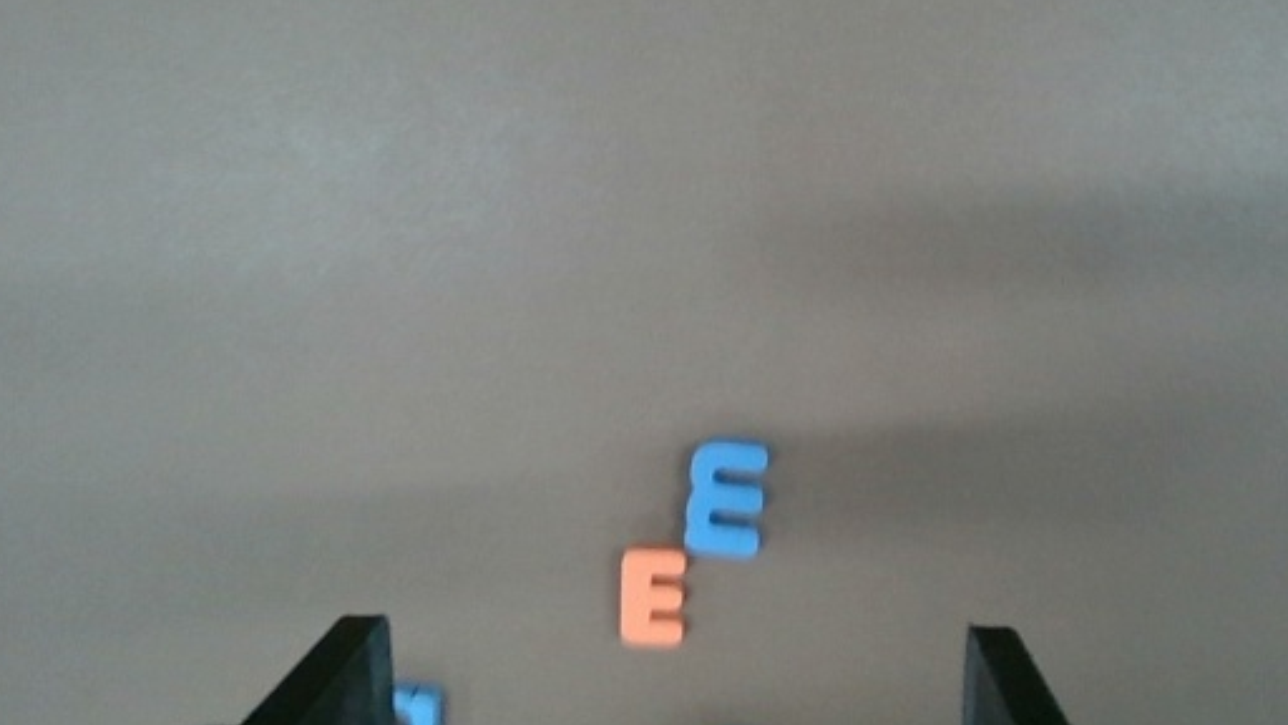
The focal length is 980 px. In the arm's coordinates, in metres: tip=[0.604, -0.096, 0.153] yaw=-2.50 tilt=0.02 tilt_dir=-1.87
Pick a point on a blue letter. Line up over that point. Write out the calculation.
Blue letter: pixel (713, 494)
Going straight down, the gripper lands at: (702, 458)
Gap right in the image ~ 0.002 m
Gap up in the image ~ -0.012 m
Image right, in the arm's axes = (cos(yaw), sin(yaw)) = (cos(-2.50), sin(-2.50)) = (-0.801, -0.598)
Image up, in the arm's axes = (-sin(yaw), cos(yaw)) = (0.598, -0.801)
Move = gap right * image right + gap up * image up = 0.002 * (-0.801, -0.598) + (-0.012) * (0.598, -0.801) = (-0.009, 0.008) m
New position = tip + move = (0.604, -0.096) + (-0.009, 0.008) = (0.595, -0.088) m
Distance to move = sqrt((-0.009)**2 + 0.008**2) = 0.012 m
Lined up before the move (within 0.02 m)? 0.012 < 0.02, so yes
